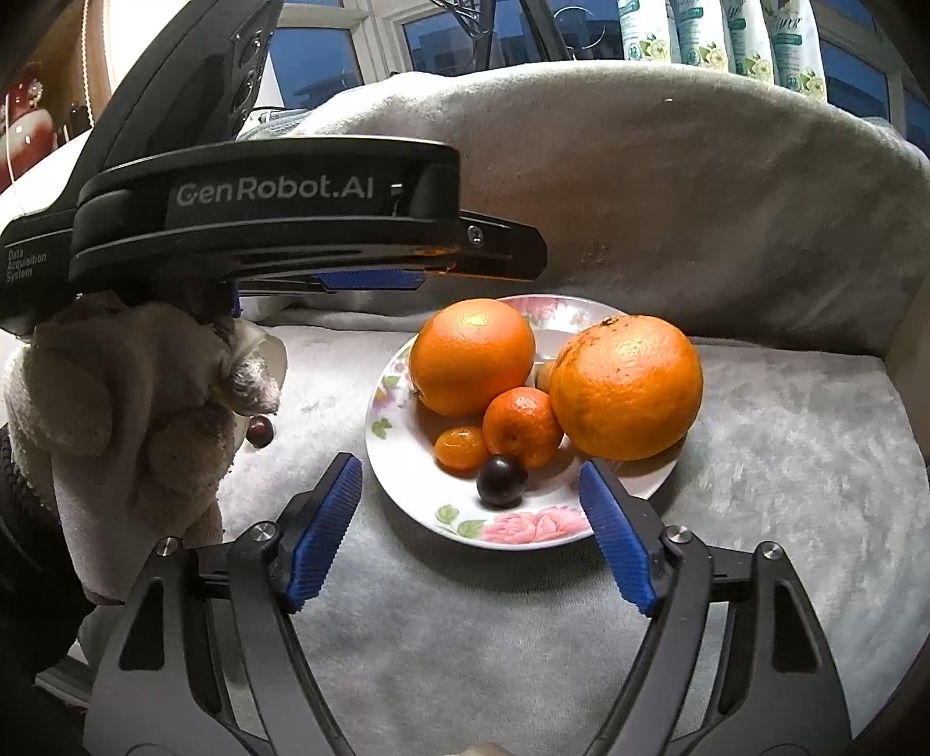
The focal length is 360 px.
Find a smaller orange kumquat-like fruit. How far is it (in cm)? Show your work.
Location: (461, 448)
Opposite edges: (437, 459), (484, 443)
Size in the image = √((484 − 437)² + (459 − 443)²) = 50 px
True size ≈ 2.6 cm
Distance from the camera = focal length × true size ÷ size in the image = 360 × 2.6 ÷ 50 = 18.7 cm
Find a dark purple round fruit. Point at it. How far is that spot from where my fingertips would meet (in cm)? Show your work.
Where the fingertips would meet: at (470, 466), depth ≈ 12.9 cm
Dark purple round fruit: at (501, 479), depth ≈ 15.2 cm
Ahead = object depth − fingertip depth = 15.2 − 12.9 = 2.3 cm
Right of the fingertips ≈ 1.4 cm
Down from the fingertips ≈ 1.3 cm
Total distance = √(ahead² + right² + down²) = √(2.3² + 1.4² + 1.3²) = 3.0 cm
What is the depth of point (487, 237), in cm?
9.2
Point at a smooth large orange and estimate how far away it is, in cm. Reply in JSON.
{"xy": [472, 355], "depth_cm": 17.9}
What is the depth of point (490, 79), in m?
0.167
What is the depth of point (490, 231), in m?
0.092
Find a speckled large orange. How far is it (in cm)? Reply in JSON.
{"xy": [626, 386], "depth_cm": 12.4}
